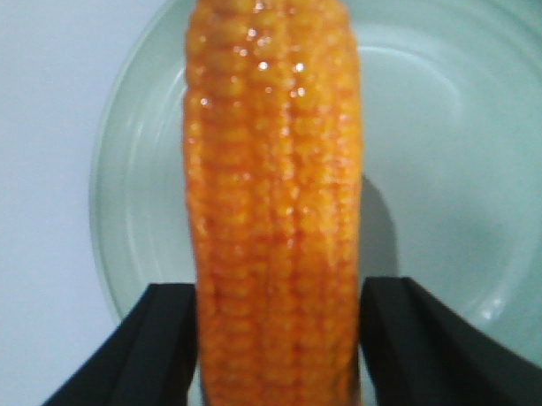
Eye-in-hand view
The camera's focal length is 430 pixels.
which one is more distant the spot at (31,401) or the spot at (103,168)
The spot at (31,401)
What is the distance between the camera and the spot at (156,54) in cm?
Approx. 17.2cm
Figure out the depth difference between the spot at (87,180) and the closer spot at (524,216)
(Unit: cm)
Approx. 5.7cm
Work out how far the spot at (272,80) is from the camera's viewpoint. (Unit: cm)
Approx. 8.8cm
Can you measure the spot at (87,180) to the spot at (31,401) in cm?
Approx. 11.5cm
